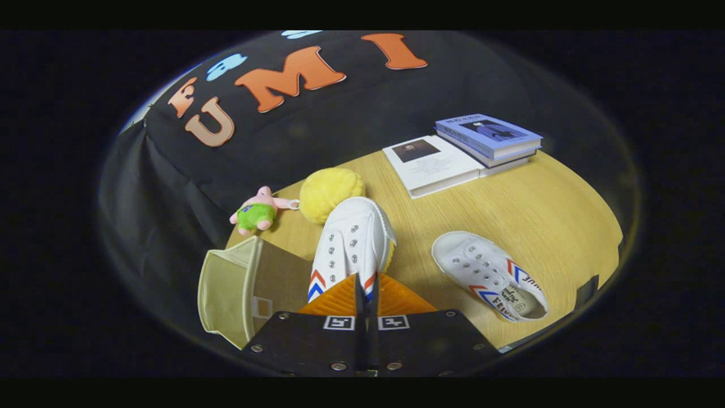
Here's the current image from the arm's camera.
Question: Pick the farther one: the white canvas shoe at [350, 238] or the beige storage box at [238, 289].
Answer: The beige storage box

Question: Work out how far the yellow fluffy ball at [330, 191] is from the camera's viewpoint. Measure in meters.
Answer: About 0.350 m

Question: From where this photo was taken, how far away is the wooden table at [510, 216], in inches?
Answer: About 10.1 in

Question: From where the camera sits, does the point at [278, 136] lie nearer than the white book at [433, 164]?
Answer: No

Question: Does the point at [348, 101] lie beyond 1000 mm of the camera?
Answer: No

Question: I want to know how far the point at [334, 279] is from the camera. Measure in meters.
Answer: About 0.135 m

